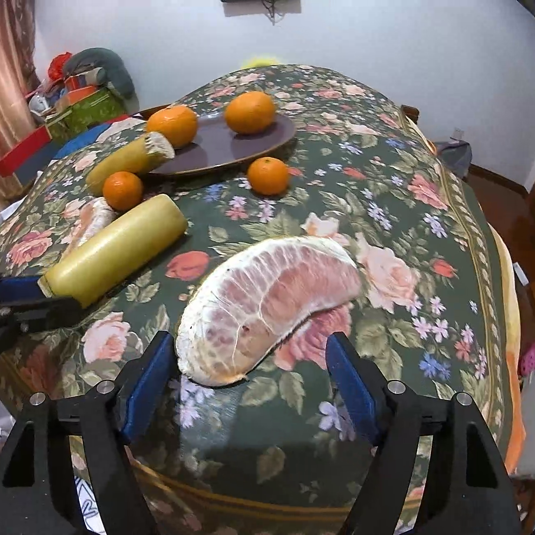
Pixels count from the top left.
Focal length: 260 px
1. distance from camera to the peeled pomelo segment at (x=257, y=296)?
Around 12.1 cm.
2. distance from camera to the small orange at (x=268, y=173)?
Around 18.5 cm.
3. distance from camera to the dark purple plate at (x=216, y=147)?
Around 27.7 cm.
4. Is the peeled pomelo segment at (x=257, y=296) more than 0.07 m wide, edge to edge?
No
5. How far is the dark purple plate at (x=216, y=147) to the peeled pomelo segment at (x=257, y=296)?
22.9 cm or so.
